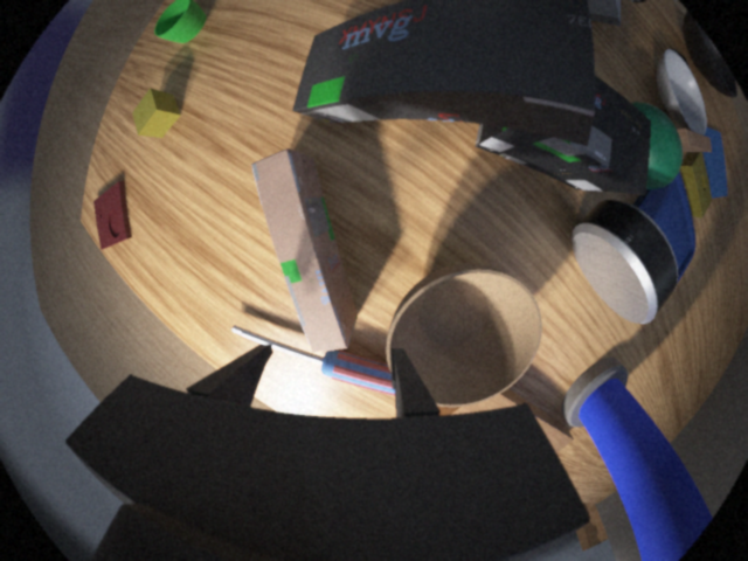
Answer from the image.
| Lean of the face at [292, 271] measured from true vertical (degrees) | 90 |
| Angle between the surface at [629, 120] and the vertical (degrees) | 90 |
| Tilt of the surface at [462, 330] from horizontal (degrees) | 0 |
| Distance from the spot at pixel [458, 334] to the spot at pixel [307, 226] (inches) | 5.1 |
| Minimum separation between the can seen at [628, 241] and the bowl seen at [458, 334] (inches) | 2.2 |
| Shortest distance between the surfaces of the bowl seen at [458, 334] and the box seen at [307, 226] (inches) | 0.9 |
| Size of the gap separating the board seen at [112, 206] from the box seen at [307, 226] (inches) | 8.0 |
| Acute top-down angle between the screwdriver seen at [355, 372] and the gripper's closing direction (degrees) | 16 |
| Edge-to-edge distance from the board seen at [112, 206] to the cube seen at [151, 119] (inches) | 3.1 |
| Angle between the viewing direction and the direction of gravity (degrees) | 20 |
